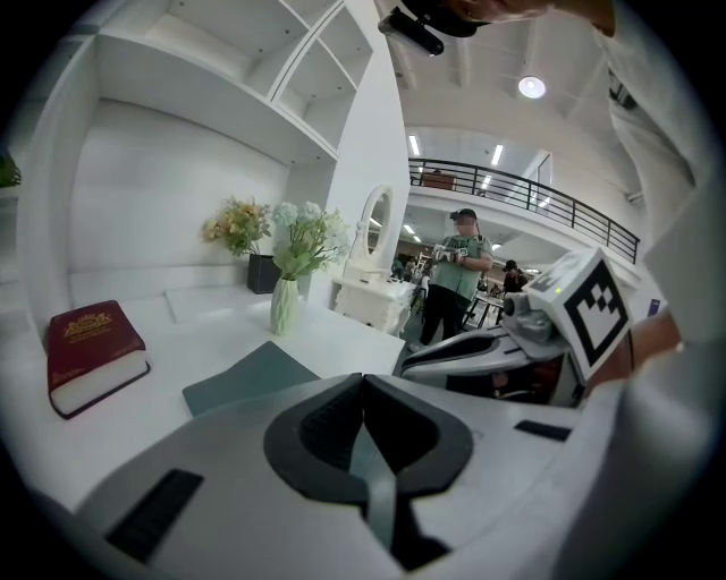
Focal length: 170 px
The actual distance between the spot at pixel x=412, y=376 and the dark pot @ x=262, y=272 is close to 54 centimetres.
The distance between the camera and the dark pot @ x=262, y=272 comes out to 51 centimetres.
The depth of the spot at pixel x=412, y=376 is 14 centimetres.
In the depth comparison of the spot at pixel x=231, y=241 and the spot at pixel x=424, y=175, the closer one is the spot at pixel x=231, y=241.
The spot at pixel x=366, y=188 and the spot at pixel x=486, y=161 sit about 465 centimetres from each other.
The spot at pixel x=486, y=161 is at a depth of 326 centimetres.
As for the spot at pixel x=235, y=165 and the spot at pixel x=245, y=187, the farther away is the spot at pixel x=245, y=187.
The picture puts the spot at pixel x=366, y=188 at a depth of 117 centimetres.
